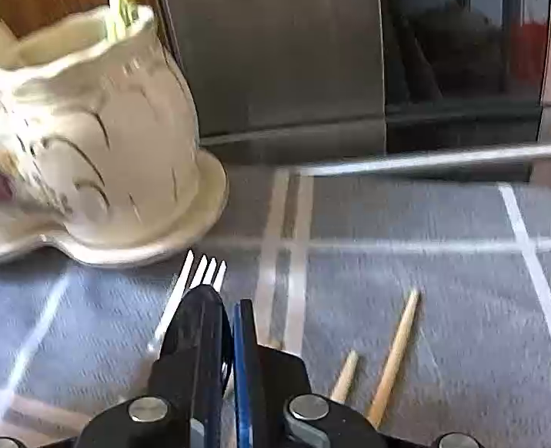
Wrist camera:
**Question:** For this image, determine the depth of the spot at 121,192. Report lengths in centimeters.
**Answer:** Around 20 centimeters

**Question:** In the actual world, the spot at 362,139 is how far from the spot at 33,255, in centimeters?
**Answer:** Around 35 centimeters

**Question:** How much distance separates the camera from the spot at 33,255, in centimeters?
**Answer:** Around 26 centimeters

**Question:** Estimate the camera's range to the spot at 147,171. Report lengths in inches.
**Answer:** Around 8 inches

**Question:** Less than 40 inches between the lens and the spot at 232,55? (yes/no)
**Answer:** Yes

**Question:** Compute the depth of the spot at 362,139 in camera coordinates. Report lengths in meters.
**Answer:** Around 0.50 meters

